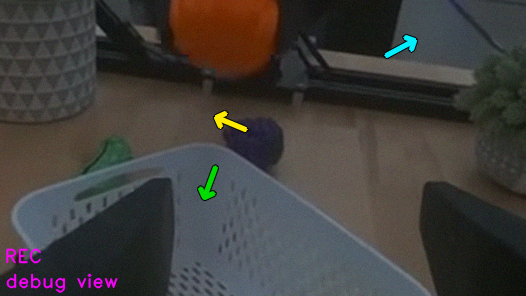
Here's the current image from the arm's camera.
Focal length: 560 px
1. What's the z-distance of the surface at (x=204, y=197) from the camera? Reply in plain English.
15.7 in, roughly.
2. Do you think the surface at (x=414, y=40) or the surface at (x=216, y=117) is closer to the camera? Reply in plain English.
The surface at (x=216, y=117), it seems.
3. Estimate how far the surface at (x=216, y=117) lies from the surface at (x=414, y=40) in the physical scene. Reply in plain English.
127.2 in
